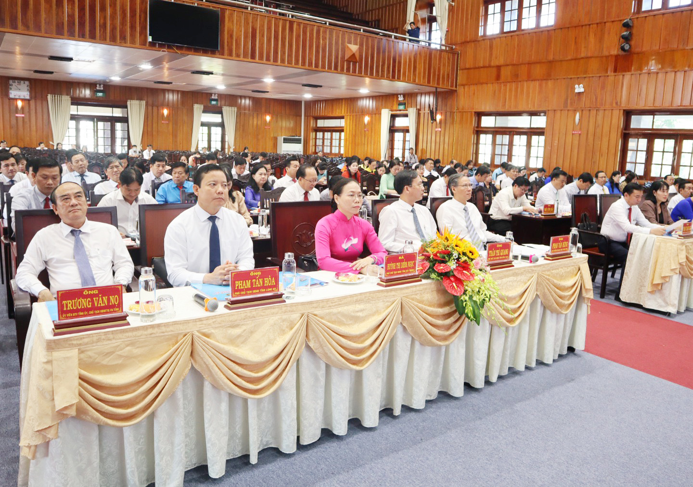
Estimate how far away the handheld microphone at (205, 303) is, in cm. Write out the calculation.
Opposite edges: (193, 298), (218, 306)
Actual size parallel to the image plane ≈ 10.6 cm
Apparent size = √((218 - 193)² + (306 - 298)²) = 26 px
Focal length ≈ 520 px
Distance = focal length · actual size / apparent size = 520 · 10.6 / 26 = 212.0 cm
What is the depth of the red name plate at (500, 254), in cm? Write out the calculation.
Opposite edges: (487, 252), (510, 252)
Actual size parallel to the image plane ≈ 14.4 cm
Apparent size = 510 - 487 = 23 px
Distance = focal length · actual size / apparent size = 520 · 14.4 / 23 = 325.6 cm
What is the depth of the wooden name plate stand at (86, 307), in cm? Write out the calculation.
Opposite edges: (53, 324), (126, 314)
Actual size parallel to the image plane ≈ 26.8 cm
Apparent size = √((126 - 53)² + (324 - 314)²) = 74 px
Distance = focal length · actual size / apparent size = 520 · 26.8 / 74 = 188.3 cm
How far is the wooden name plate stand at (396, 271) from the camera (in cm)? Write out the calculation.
Opposite edges: (379, 278), (421, 278)
Actual size parallel to the image plane ≈ 21.8 cm
Apparent size = 421 - 379 = 42 px
Distance = focal length · actual size / apparent size = 520 · 21.8 / 42 = 269.9 cm
